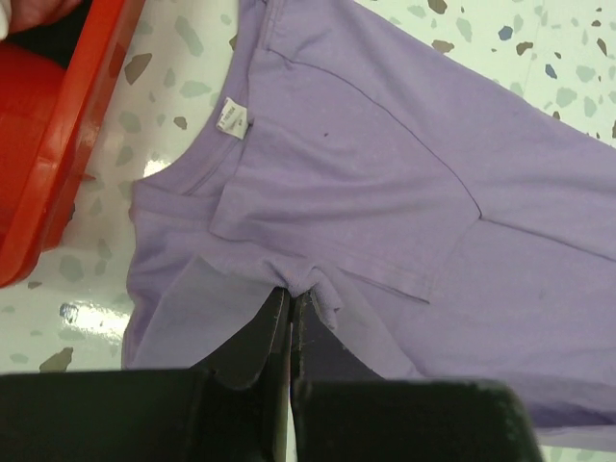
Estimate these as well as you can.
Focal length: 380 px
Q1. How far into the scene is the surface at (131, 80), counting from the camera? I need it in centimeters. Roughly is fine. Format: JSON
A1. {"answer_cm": 27}

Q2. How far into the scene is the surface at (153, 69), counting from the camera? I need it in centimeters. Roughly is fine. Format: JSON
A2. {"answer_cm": 28}

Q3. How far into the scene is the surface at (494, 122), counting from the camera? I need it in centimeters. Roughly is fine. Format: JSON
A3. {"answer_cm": 33}

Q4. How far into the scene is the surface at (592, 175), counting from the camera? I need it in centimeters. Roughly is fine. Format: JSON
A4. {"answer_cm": 35}

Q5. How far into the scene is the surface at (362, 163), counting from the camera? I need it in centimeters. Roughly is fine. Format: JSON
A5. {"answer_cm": 31}

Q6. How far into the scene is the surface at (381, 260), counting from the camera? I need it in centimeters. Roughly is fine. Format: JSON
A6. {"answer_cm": 31}

